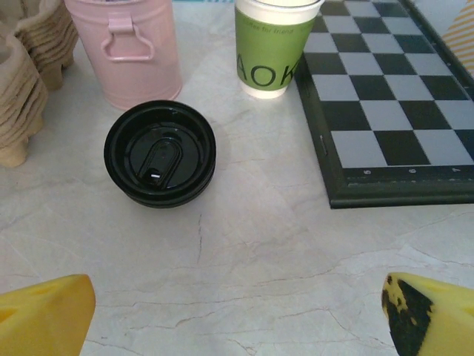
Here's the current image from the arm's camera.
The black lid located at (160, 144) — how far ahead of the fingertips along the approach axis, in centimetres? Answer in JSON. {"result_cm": 17.7}
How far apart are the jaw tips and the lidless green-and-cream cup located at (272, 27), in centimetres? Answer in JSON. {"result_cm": 24.1}
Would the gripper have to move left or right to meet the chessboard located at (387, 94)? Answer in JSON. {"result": "right"}
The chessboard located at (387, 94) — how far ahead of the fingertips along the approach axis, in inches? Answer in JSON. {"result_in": 9.3}
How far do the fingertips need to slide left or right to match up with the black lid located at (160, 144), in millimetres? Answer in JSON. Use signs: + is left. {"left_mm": 67}
